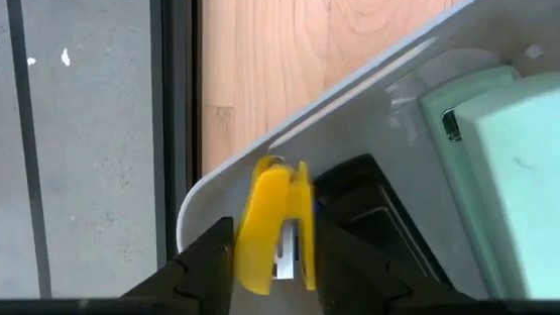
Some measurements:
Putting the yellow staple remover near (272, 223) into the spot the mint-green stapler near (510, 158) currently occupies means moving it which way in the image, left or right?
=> right
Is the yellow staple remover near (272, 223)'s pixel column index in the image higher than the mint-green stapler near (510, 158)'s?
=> no
